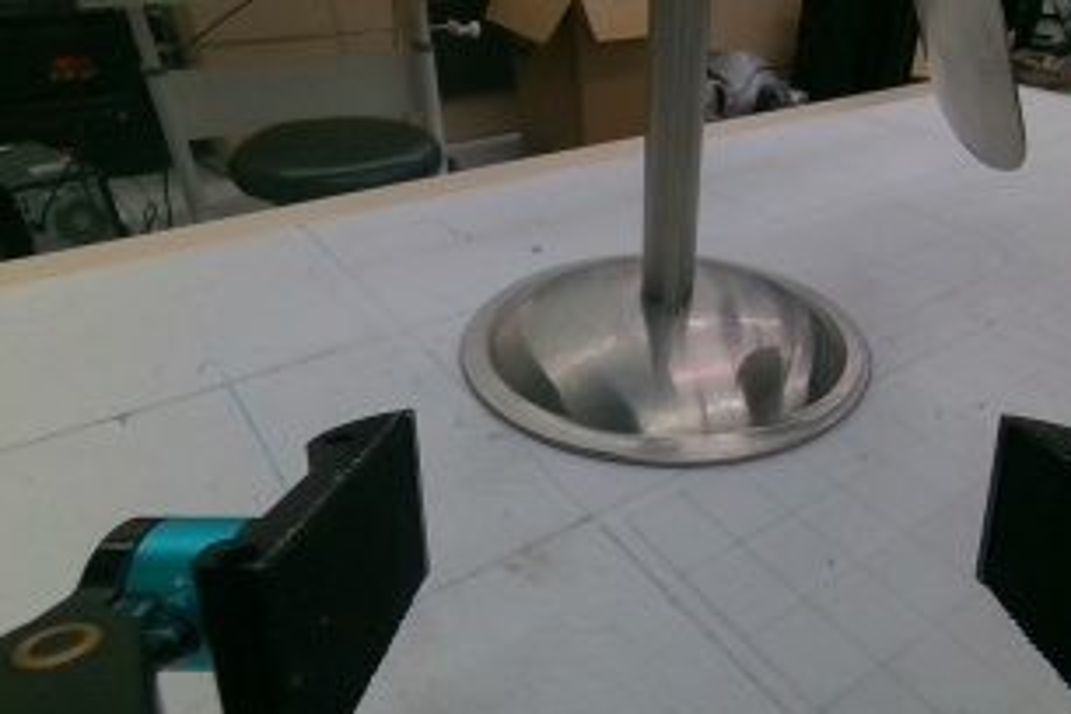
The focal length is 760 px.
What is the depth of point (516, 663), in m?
0.171
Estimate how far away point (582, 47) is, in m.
1.955
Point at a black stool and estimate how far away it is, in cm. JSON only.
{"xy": [306, 159], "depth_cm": 108.9}
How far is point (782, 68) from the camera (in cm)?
245.4
